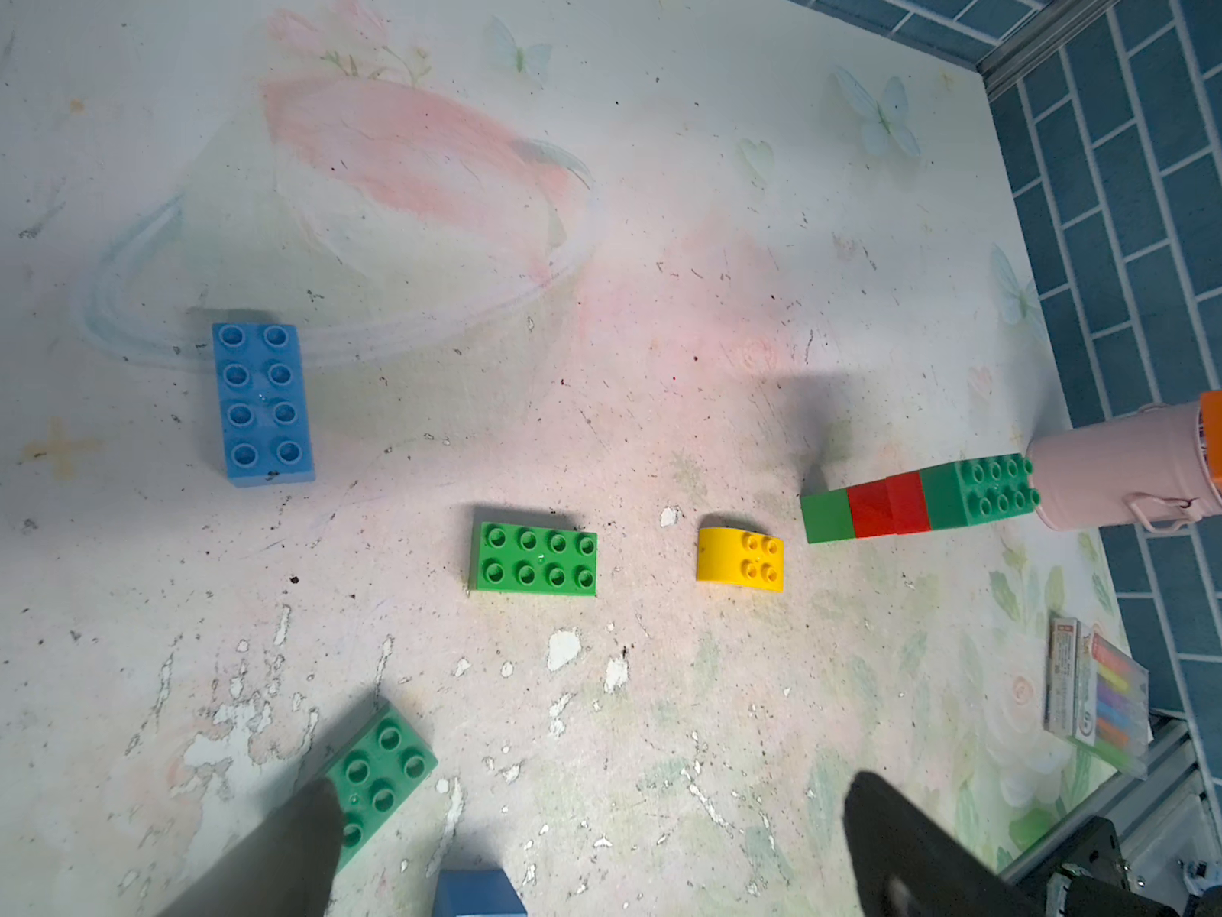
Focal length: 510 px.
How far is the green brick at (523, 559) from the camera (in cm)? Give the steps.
Real size ≈ 6.2 cm
Endpoints: (475, 555), (595, 566)
Size in the image = √((595 − 475)² + (566 − 555)²) = 121 px
Depth = focal length × real size / size in the image = 510 × 6.2 / 121 = 26.1 cm
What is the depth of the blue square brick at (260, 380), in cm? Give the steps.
Real size ≈ 6.5 cm
Endpoints: (254, 324), (271, 482)
Size in the image = √((271 − 254)² + (482 − 324)²) = 159 px
Depth = focal length × real size / size in the image = 510 × 6.5 / 159 = 20.8 cm
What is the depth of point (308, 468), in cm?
22.2
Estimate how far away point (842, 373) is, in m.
0.410
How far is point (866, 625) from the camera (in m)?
0.379
